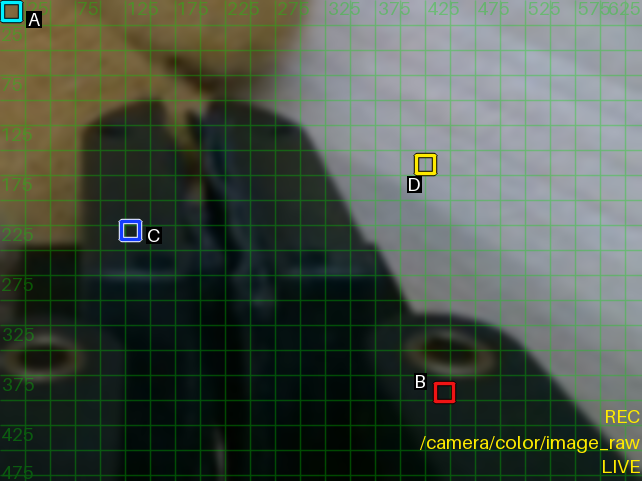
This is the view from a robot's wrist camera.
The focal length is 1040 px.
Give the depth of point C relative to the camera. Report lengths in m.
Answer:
0.075 m
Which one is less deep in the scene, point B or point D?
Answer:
point B
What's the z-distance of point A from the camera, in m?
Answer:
0.100 m
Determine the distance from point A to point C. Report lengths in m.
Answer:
0.038 m
